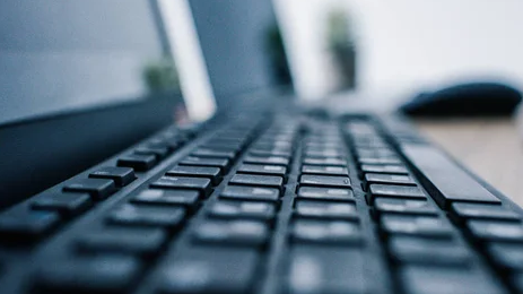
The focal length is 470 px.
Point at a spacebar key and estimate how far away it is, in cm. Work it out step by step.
Pixel: (445, 176)
Opposite edges: (401, 147), (499, 202)
Apparent size = √((499 - 401)² + (202 - 147)²) = 112 px
Actual size ≈ 3.6 cm
Depth = focal length · actual size / apparent size = 470 · 3.6 / 112 = 15.1 cm
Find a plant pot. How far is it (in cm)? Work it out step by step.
Pixel: (345, 66)
Opposite edges: (342, 45), (347, 89)
Apparent size = √((347 - 342)² + (89 - 45)²) = 44 px
Actual size ≈ 5.2 cm
Depth = focal length · actual size / apparent size = 470 · 5.2 / 44 = 55.5 cm
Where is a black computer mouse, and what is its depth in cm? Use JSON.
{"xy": [467, 101], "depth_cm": 33.4}
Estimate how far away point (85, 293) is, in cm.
9.1
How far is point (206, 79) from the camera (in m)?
0.319
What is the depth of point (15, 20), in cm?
16.2
